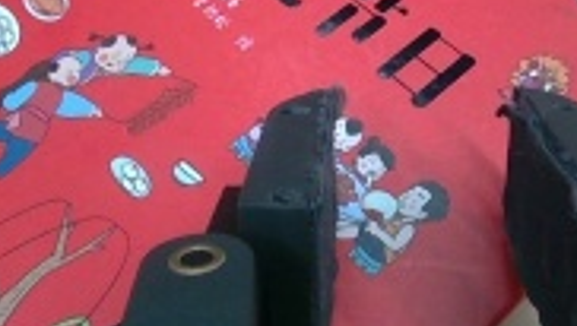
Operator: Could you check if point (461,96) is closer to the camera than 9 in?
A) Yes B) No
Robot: A) Yes
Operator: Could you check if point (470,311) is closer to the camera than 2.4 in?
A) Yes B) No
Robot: B) No
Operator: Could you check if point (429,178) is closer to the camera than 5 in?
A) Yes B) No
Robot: A) Yes
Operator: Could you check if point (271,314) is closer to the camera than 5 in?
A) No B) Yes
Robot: B) Yes
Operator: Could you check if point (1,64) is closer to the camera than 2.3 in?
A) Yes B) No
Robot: B) No
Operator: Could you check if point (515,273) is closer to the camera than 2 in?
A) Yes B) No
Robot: B) No
